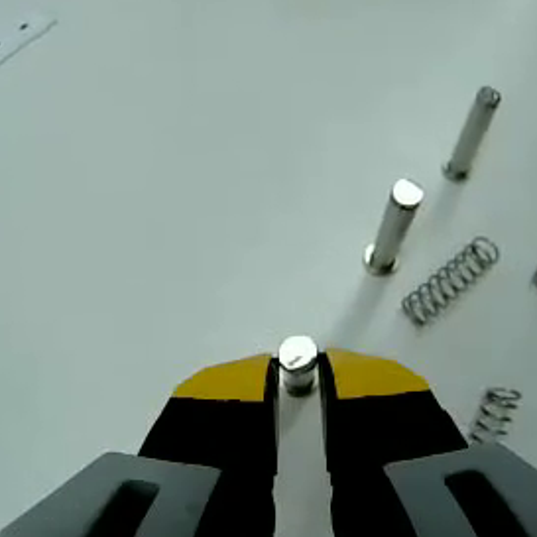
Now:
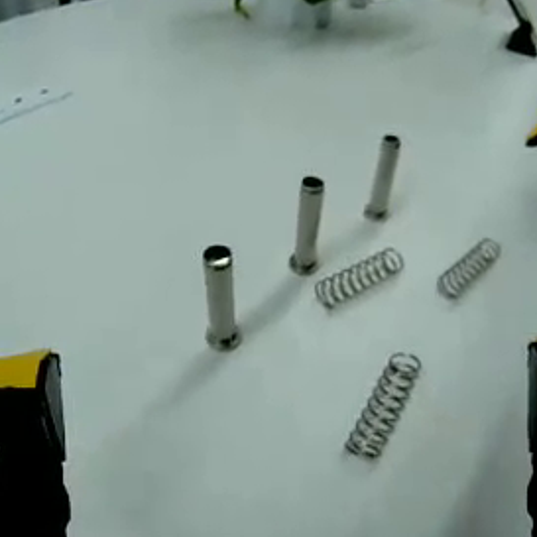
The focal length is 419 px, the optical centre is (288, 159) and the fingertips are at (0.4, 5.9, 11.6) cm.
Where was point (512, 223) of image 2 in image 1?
out of view
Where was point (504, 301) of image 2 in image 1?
out of view
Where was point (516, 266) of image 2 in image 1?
out of view
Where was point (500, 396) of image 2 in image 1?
out of view
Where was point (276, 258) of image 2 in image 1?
[343, 252]
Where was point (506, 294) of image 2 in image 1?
out of view
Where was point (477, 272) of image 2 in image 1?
out of view
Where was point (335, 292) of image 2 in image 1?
[425, 304]
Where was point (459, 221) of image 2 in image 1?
out of view
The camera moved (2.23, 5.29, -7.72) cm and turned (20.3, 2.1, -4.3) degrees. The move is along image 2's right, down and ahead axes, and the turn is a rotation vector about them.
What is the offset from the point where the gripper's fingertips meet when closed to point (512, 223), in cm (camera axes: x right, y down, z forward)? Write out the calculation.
Same point in image 1: out of view, so can't triangulate
Depth ≈ 28.1 cm
Right of the camera ≈ 16.8 cm
Down from the camera ≈ 4.8 cm
Offset = (right, down, depth) - fingertips = (16.8, 4.8, 28.1) - (0.4, 5.9, 11.6) = (16.4, -1.1, 16.5) cm
Between the fingers? no
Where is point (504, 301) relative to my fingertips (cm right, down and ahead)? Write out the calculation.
Same point in image 1: out of view, so can't triangulate
Depth ≈ 21.7 cm
Right of the camera ≈ 12.9 cm
Down from the camera ≈ 8.5 cm
Offset = (right, down, depth) - fingertips = (12.9, 8.5, 21.7) - (0.4, 5.9, 11.6) = (12.5, 2.6, 10.1) cm
Between the fingers? no
